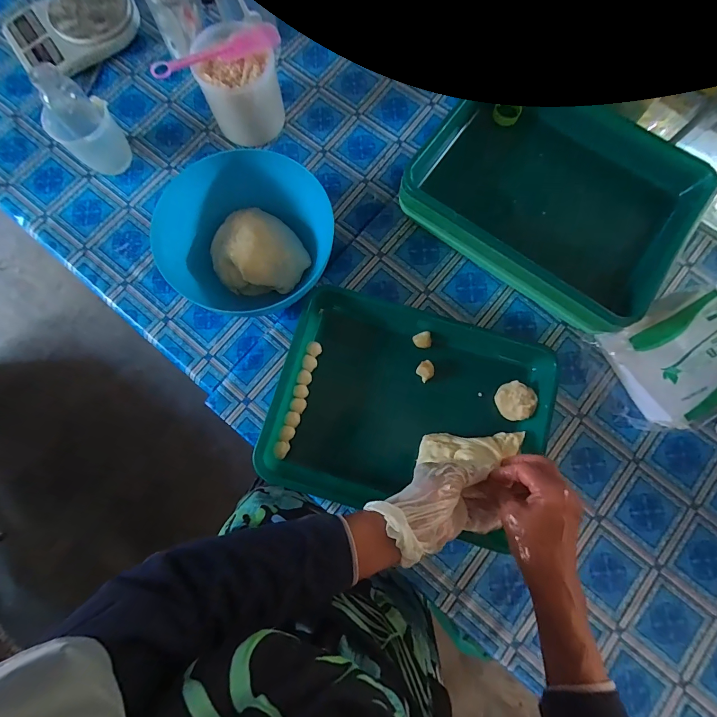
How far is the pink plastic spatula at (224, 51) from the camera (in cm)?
53.3
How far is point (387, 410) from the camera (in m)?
0.462
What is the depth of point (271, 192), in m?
0.490
